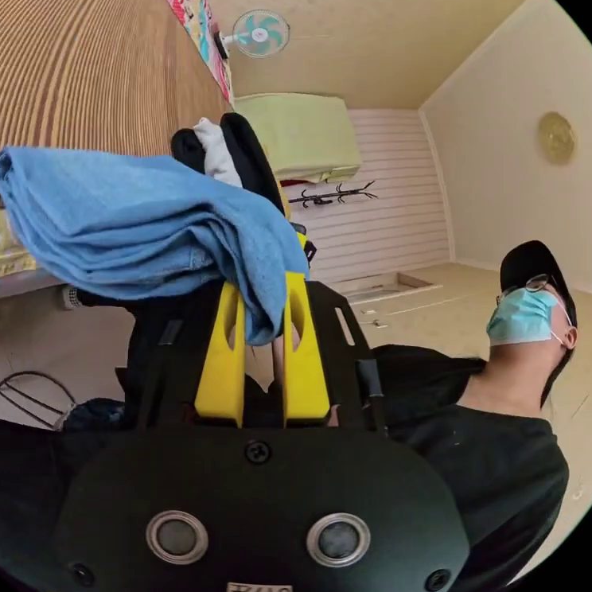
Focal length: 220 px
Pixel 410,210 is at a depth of 2.475 m.
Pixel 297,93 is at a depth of 1.684 m.
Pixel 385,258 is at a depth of 2.603 m.
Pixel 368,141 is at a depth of 2.233 m.
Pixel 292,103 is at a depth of 1.706 m.
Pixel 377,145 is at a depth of 2.250 m.
